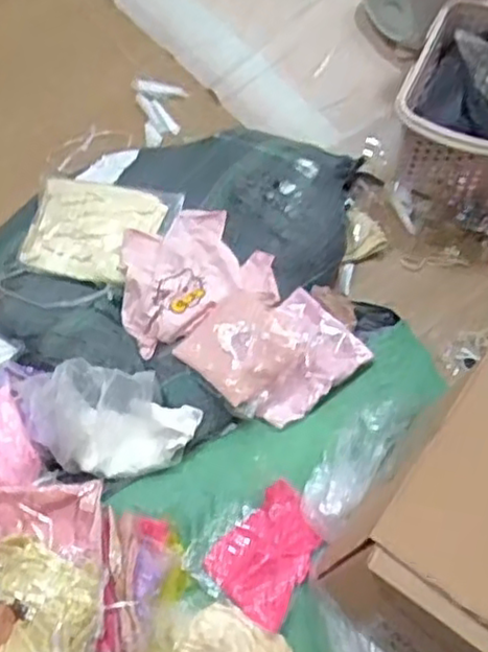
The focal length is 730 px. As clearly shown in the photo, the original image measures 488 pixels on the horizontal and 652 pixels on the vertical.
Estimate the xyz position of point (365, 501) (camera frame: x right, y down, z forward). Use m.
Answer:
(0.213, 0.309, 1.254)

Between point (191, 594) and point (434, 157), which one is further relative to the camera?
point (434, 157)

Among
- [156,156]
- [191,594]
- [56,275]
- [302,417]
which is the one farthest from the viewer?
[156,156]

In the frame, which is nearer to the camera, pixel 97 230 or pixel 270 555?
pixel 270 555

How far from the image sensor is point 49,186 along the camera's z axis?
1784 millimetres

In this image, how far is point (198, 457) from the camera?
140.0 centimetres

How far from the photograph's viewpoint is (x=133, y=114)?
8.196 feet

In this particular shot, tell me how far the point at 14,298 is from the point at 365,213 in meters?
0.915

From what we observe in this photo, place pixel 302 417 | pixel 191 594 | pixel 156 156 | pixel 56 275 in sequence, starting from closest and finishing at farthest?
pixel 191 594 < pixel 302 417 < pixel 56 275 < pixel 156 156

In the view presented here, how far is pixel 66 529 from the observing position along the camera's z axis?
119.3cm

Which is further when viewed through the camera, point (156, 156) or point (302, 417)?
point (156, 156)

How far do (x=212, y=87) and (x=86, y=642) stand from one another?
169.1cm

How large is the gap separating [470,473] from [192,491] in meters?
0.531

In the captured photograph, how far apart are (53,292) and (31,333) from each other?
0.106 metres

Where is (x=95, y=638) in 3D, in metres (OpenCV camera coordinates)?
(-0.242, 0.509, 1.130)

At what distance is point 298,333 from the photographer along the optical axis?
1.502 meters

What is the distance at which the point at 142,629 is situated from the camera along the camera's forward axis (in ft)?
3.795

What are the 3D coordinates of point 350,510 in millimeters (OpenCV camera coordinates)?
(189, 327, 1259)

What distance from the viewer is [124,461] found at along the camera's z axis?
133.6 cm

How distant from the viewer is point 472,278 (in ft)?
6.257

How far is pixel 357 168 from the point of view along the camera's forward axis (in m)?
2.032

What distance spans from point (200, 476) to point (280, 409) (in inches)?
8.34

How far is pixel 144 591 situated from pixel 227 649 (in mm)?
175
